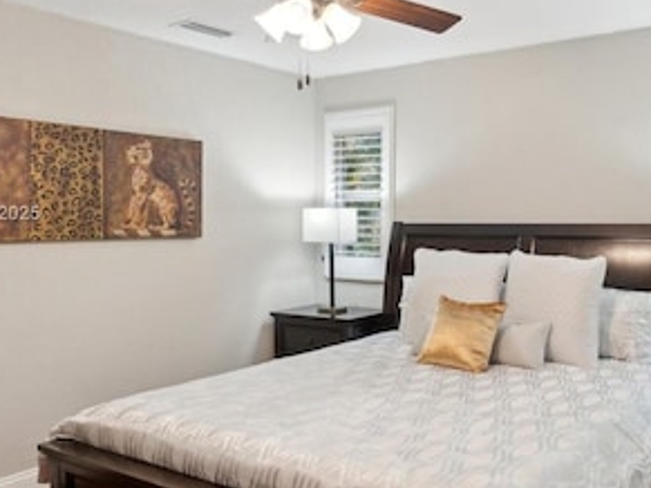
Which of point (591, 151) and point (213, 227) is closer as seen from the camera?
point (591, 151)

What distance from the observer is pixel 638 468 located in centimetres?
234

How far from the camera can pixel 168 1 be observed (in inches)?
149

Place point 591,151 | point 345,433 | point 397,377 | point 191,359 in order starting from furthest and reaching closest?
point 191,359 > point 591,151 > point 397,377 > point 345,433

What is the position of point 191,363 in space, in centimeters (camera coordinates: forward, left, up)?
(480, 83, -78)

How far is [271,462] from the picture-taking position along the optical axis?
7.68ft

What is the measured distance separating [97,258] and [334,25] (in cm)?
241

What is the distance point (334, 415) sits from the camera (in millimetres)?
2662

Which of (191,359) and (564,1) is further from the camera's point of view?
(191,359)

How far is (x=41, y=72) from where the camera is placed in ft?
13.4

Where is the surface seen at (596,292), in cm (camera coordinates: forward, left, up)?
(330, -139, -25)

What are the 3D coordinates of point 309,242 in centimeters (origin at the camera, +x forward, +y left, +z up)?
(533, 8, 1)

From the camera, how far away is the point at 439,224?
4665 mm

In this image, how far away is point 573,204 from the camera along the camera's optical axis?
4.06 metres

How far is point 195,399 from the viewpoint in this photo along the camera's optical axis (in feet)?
9.75

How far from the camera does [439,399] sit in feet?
9.21

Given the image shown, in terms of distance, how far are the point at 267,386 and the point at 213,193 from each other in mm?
2069

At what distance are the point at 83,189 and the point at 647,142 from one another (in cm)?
327

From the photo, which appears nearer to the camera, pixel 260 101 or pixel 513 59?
pixel 513 59

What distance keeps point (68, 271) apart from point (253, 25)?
1.76m

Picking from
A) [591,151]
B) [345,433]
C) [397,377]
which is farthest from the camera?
[591,151]

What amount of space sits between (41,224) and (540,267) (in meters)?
2.71

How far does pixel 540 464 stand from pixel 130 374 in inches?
120
